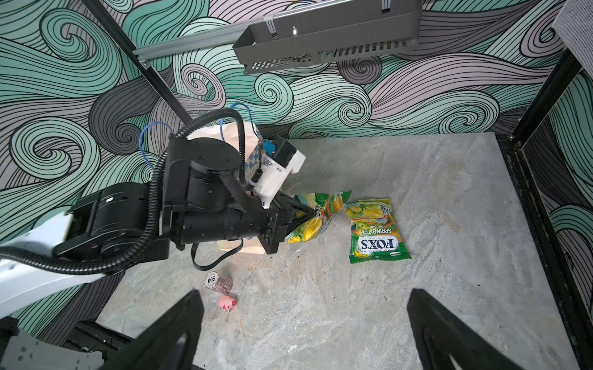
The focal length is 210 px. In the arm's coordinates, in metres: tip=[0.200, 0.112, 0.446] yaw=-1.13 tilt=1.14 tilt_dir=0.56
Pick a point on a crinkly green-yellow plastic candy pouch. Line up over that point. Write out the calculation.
Crinkly green-yellow plastic candy pouch: pixel (316, 217)
Where the gripper would land: (354, 342)
Offset right in the image ≈ -0.032 m
Offset up in the image ≈ 0.164 m
Image right, in the arm's axes = (cos(yaw), sin(yaw)) = (cos(-1.13), sin(-1.13)) = (0.427, -0.904)
Image up, in the arm's axes = (-sin(yaw), cos(yaw)) = (0.904, 0.427)
Move = offset right · image right + offset up · image up = -0.032 · (0.427, -0.904) + 0.164 · (0.904, 0.427) = (0.135, 0.099) m
New position = tip + move = (0.200, 0.112) + (0.135, 0.099) = (0.335, 0.211) m
Length of the move = √(0.135² + 0.099²) = 0.167 m
Lined up before the move (within 0.02 m)? 0.167 ≥ 0.02, so no
